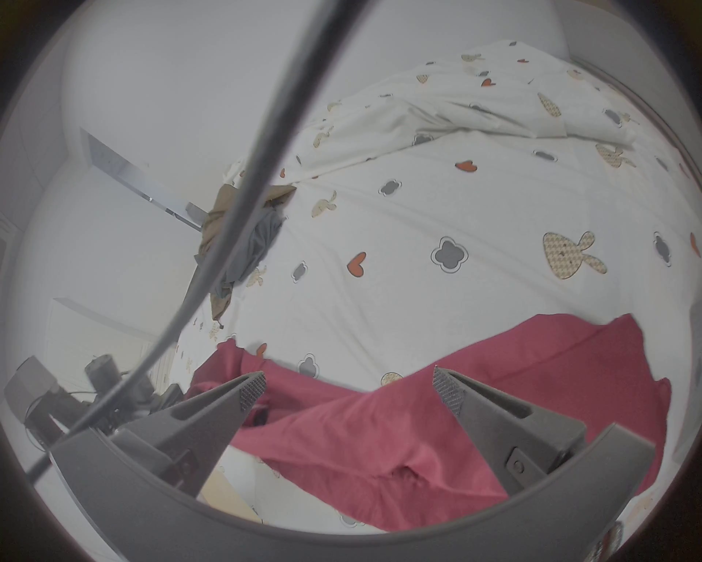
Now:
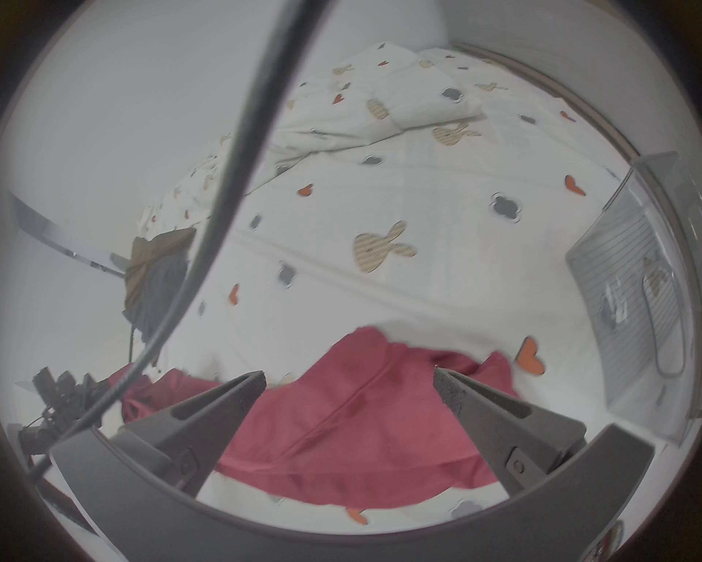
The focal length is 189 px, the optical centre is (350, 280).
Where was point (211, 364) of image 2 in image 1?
[304, 344]
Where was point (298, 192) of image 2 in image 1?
[457, 166]
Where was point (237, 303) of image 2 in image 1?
[362, 276]
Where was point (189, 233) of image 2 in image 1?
[287, 190]
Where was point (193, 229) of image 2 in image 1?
[292, 188]
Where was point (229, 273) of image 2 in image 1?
[349, 239]
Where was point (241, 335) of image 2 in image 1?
[365, 318]
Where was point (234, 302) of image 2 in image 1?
[356, 273]
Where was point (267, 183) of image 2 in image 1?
[404, 149]
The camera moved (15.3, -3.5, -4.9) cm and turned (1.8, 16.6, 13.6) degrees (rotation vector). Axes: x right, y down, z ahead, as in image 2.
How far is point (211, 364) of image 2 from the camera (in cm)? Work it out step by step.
Same point in image 1: (304, 344)
Lens distortion: too large to triangulate
Estimated depth ≈ 31.6 cm
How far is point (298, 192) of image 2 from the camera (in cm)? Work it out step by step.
Same point in image 1: (457, 166)
Lens distortion: too large to triangulate
Estimated depth ≈ 35.7 cm
